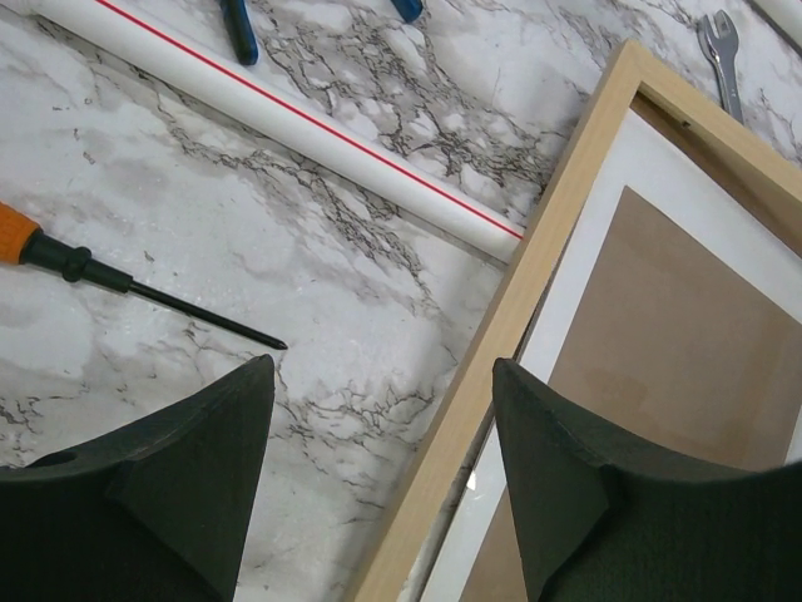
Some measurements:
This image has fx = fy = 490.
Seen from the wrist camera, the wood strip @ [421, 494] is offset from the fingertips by 0.6 inches to the right.
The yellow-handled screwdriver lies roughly 6.7 inches from the fingertips.
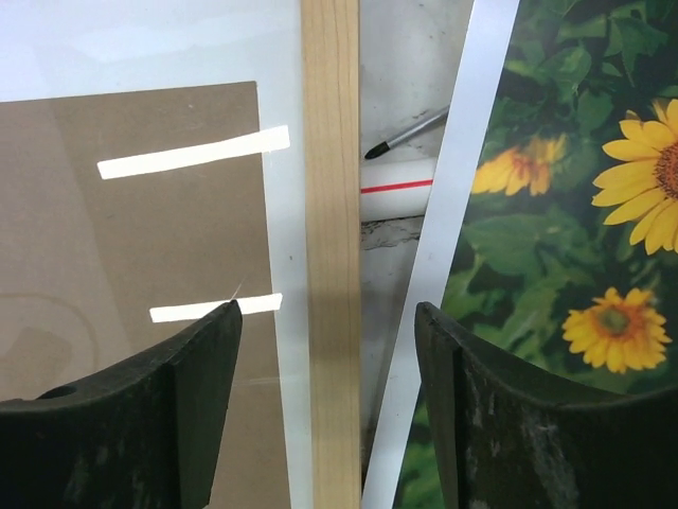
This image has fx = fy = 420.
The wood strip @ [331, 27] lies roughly 4.1 inches from the fingertips.
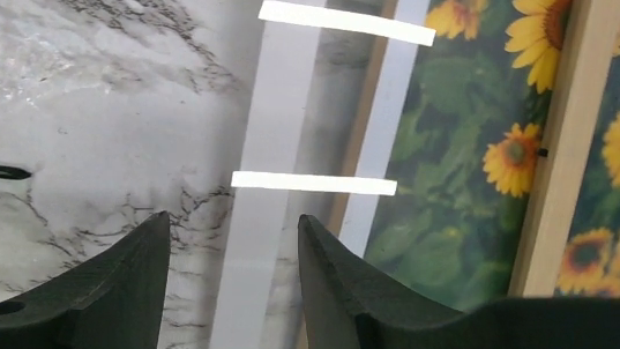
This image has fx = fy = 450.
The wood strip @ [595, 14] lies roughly 8.1 inches from the fingertips.
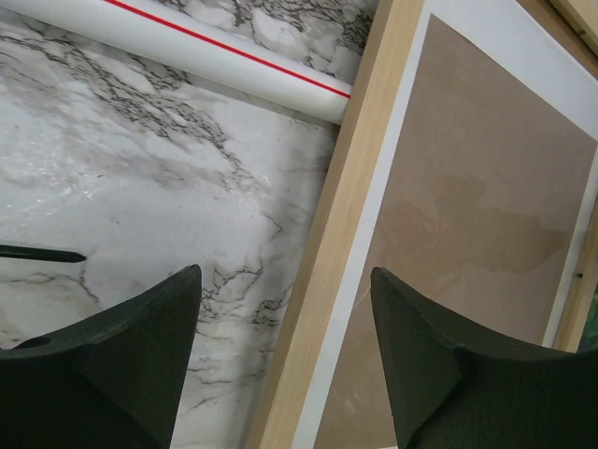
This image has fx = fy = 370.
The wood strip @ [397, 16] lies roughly 6.8 inches from the fingertips.
